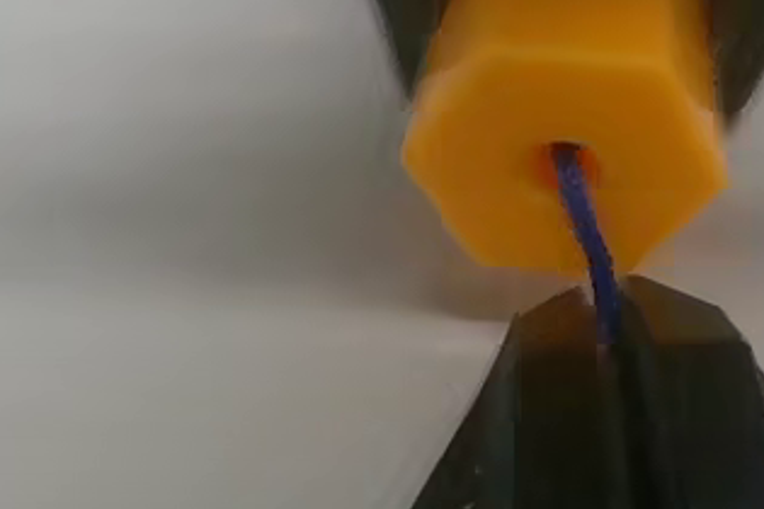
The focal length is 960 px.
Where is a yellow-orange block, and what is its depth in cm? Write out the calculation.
Location: (571, 39)
Endpoints: (420, 84), (714, 84)
Span in pixels = 714 − 420 = 294 px
Real span ≈ 2.9 cm
Distance from the camera = focal length × real span ÷ span in pixels = 960 × 2.9 ÷ 294 = 9.5 cm
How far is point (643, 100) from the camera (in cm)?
8.8
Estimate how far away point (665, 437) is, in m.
0.069
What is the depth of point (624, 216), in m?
0.099
